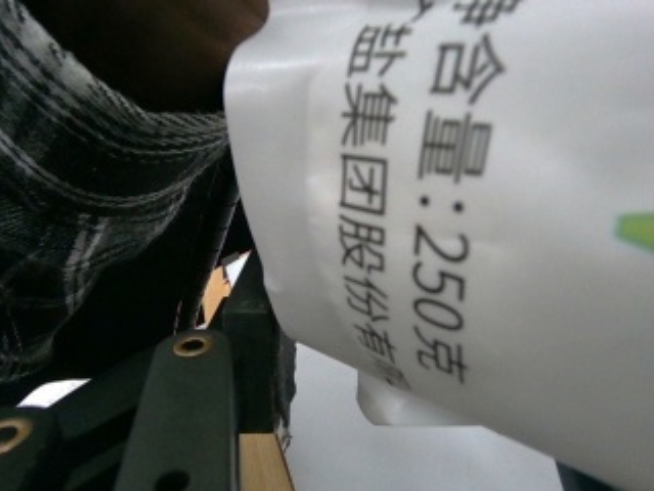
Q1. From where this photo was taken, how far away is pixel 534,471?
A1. 17 cm

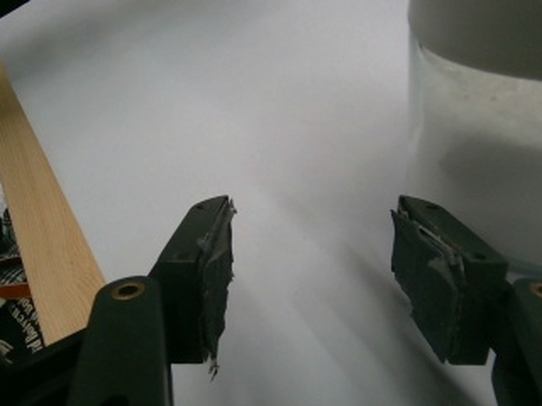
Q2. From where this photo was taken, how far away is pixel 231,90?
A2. 20 cm

